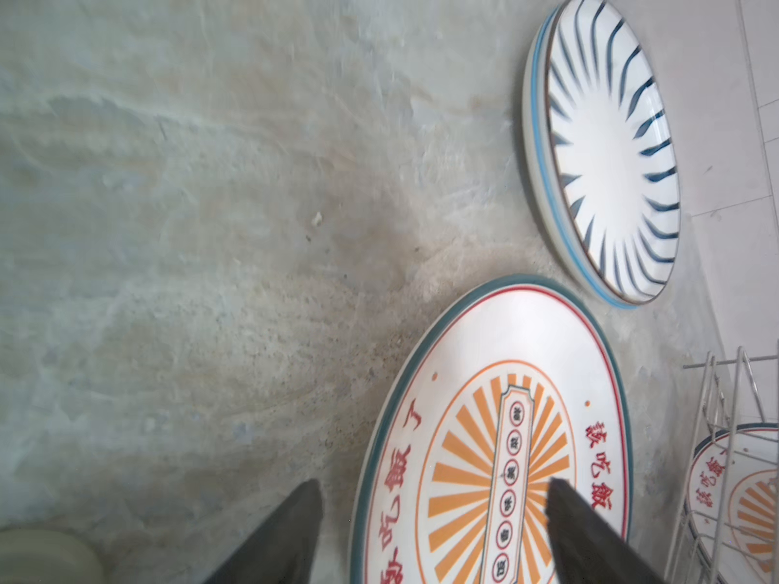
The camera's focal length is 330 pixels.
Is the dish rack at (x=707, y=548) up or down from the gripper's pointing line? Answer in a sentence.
You'd move down.

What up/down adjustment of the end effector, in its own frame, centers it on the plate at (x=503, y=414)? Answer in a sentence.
It's 3.4 cm down in the gripper's frame.

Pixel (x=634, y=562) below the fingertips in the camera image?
Yes.

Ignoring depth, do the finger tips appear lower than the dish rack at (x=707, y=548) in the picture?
No.

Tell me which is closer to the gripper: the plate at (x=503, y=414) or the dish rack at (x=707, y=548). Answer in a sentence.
The closer one is the plate.

